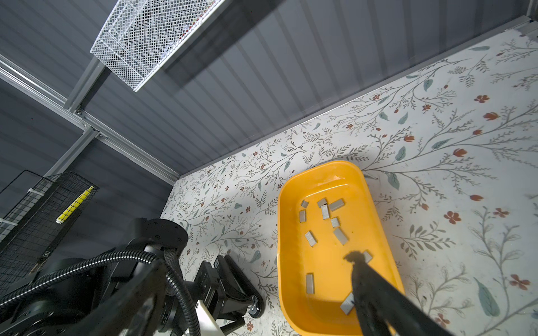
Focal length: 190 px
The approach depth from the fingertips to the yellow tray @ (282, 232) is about 7.7 inches.
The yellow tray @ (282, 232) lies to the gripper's right.
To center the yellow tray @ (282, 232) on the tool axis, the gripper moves 1.8 inches right and 7.0 inches down.
